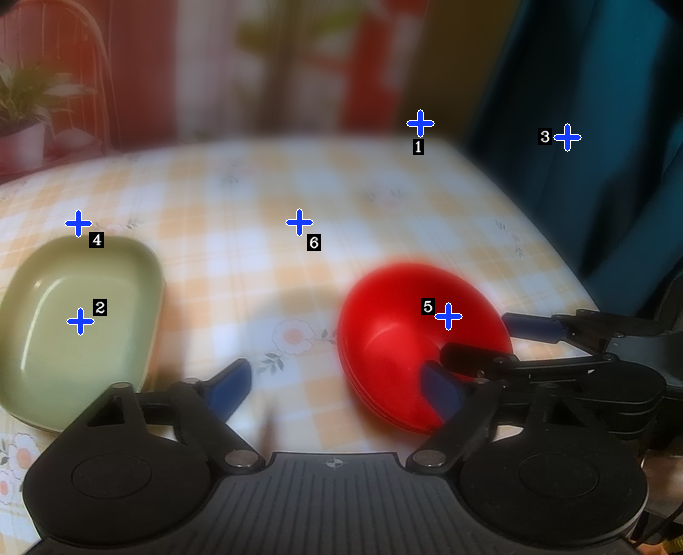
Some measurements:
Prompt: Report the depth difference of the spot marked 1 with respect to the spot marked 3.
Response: The spot marked 1 is farther by 27.4 centimetres.

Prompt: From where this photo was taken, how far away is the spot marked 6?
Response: That's 31.9 centimetres.

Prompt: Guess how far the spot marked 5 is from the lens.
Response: 21.9 centimetres, roughly.

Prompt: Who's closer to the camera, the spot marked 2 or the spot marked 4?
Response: Pretty sure it's the spot marked 2.

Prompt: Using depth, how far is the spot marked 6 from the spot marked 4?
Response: Somewhere around 25.6 centimetres.

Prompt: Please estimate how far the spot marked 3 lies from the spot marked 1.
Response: Just about 33.7 centimetres.

